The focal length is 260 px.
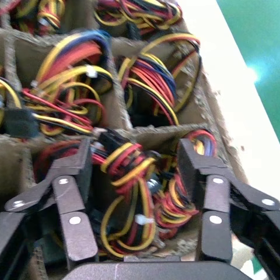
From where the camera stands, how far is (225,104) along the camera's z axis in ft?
0.783

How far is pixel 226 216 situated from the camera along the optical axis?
0.092m

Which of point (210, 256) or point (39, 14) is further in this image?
point (39, 14)

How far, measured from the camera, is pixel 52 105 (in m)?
0.158

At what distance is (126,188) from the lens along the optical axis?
0.147m

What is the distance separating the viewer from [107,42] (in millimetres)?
183

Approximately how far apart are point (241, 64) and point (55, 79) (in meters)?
0.265

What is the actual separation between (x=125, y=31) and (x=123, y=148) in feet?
0.443

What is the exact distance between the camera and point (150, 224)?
0.489ft

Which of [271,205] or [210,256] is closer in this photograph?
[210,256]

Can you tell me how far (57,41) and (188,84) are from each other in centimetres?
12.2

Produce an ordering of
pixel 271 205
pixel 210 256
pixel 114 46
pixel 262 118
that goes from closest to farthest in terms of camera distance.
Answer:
pixel 210 256 < pixel 271 205 < pixel 114 46 < pixel 262 118

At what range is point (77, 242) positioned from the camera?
7.8 cm

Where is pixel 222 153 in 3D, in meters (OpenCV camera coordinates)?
(0.069, 0.012, 0.222)

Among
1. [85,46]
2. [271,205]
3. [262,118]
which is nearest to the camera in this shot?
[271,205]

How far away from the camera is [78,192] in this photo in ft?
0.340

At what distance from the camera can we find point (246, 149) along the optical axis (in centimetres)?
23.1

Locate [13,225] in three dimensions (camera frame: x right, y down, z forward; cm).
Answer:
(-4.5, 3.0, 8.6)

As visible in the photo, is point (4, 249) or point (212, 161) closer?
point (4, 249)

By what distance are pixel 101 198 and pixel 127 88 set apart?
9.4 cm

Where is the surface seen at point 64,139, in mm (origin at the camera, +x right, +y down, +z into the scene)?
(-50, -1, 167)

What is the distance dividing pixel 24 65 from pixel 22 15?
0.044 meters

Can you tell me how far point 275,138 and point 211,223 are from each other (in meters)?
0.268
